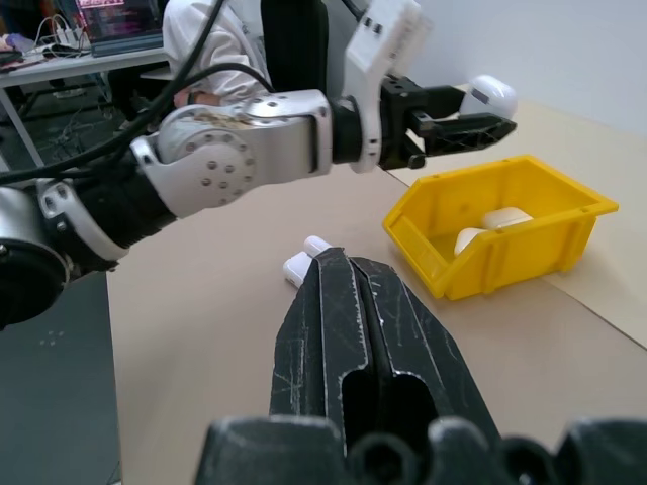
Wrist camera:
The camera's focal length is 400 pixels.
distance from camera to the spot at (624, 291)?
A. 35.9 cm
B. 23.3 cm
A
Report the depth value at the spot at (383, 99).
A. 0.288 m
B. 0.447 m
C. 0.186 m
A
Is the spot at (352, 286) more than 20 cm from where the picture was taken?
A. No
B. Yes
A
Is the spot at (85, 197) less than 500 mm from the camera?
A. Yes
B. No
A
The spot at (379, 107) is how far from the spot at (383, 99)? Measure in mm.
7 mm.
